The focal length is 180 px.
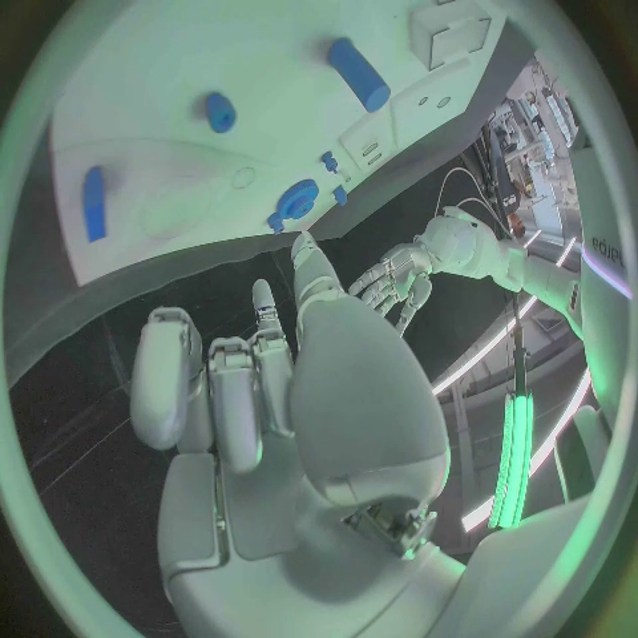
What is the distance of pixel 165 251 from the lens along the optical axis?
146 millimetres

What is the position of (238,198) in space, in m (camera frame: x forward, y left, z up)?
(0.161, 0.076, 0.099)

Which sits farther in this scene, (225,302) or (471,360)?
(471,360)

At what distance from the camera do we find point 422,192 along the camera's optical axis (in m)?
0.548

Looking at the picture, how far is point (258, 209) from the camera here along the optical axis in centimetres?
20.2

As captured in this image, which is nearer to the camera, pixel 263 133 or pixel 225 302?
pixel 263 133

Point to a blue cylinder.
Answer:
[360,73]

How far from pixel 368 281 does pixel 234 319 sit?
63.1cm

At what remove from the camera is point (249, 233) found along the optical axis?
24.2 cm

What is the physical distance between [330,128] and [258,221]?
0.137 meters

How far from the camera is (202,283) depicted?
2.161 feet

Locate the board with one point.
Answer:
(201, 68)

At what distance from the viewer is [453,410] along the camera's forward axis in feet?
7.690

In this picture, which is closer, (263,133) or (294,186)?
(263,133)

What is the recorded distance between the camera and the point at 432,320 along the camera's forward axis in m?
0.991

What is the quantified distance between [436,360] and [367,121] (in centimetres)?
129.2

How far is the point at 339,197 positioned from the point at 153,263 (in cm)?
28.1

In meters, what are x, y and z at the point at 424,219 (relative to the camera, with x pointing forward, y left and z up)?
(0.585, -0.440, 0.310)

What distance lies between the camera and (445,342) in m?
1.017
